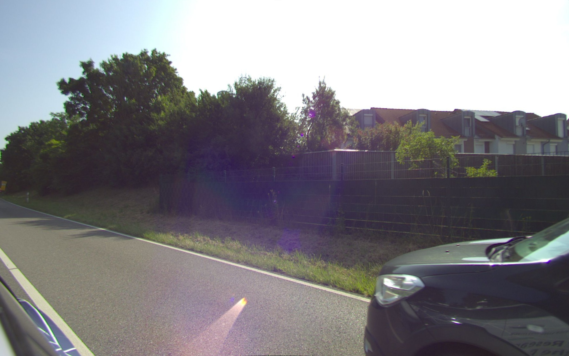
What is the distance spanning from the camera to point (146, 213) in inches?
566

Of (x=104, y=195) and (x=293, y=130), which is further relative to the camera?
(x=104, y=195)

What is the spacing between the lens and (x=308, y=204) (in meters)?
8.47

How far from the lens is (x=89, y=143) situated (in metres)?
29.2

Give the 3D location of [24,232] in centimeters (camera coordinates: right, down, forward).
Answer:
(-848, 178, 983)

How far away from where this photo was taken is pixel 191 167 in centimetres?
1830

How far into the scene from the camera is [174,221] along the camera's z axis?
11.9 m

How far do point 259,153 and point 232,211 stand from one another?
7935mm

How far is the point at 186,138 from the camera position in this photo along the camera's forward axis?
1896 centimetres

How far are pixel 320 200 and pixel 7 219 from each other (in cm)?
1499

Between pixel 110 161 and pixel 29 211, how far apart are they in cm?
614

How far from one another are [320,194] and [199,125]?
13.7 m

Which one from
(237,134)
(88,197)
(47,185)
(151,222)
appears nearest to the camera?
(151,222)

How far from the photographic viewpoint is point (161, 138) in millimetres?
22415

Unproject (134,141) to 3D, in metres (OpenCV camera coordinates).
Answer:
(-10.89, -2.53, 22.05)

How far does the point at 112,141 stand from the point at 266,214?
727 inches

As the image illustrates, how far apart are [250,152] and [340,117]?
26.3 feet

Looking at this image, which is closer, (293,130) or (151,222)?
(151,222)

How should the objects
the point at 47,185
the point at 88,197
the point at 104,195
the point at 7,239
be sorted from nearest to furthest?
1. the point at 7,239
2. the point at 104,195
3. the point at 88,197
4. the point at 47,185

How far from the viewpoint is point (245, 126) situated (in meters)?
19.6

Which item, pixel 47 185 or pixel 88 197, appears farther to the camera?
pixel 47 185

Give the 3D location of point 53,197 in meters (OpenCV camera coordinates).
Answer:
(-27.92, 2.46, 36.36)

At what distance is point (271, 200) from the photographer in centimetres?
927
